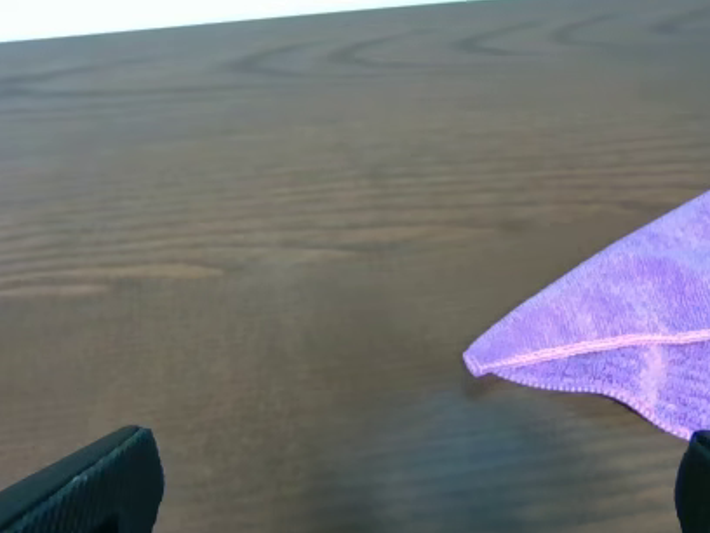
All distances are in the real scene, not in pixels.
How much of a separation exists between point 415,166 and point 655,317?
0.591 feet

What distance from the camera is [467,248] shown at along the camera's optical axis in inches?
12.65

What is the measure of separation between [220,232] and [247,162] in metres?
0.071

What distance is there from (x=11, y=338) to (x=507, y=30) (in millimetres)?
463

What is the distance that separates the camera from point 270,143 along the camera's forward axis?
0.409 m

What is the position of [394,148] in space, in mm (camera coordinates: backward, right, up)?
(-395, 28, 83)

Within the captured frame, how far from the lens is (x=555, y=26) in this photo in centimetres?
51.9

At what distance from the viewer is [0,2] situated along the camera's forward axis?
0.543m

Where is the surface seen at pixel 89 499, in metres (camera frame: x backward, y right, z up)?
(-0.081, -0.036, -0.032)

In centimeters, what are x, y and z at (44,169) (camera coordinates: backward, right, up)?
(-40.7, -21.1, 6.6)

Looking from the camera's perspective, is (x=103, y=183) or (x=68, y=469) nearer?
(x=68, y=469)

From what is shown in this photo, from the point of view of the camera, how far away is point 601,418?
0.240m

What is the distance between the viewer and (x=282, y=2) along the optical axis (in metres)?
0.566

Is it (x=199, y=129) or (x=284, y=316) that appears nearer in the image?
(x=284, y=316)

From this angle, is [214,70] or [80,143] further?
[214,70]

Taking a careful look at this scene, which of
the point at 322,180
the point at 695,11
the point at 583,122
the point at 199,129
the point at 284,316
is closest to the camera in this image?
the point at 284,316

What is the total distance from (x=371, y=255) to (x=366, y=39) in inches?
11.14

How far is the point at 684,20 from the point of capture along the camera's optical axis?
1.693ft

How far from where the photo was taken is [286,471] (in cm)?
23.9

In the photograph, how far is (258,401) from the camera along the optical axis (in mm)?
264

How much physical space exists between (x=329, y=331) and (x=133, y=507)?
19.7 centimetres

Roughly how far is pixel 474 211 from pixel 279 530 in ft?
0.683

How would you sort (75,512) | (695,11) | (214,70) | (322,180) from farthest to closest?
(695,11), (214,70), (322,180), (75,512)
